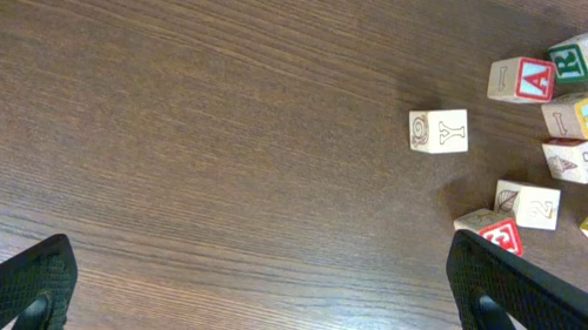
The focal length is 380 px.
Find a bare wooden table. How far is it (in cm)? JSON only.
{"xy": [147, 83], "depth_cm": 27.9}
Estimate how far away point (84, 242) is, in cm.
27.5
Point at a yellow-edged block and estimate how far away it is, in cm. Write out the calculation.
Position in the image: (581, 115)
Edge pixels: (573, 93), (586, 138)
Size in the image = sqrt((586 - 573)**2 + (138 - 93)**2) = 47 px
Physical size ~ 3.6 cm
Distance = focal length * physical size / size in the image = 380 * 3.6 / 47 = 29.1 cm
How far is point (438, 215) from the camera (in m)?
0.306
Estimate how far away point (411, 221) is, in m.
0.304
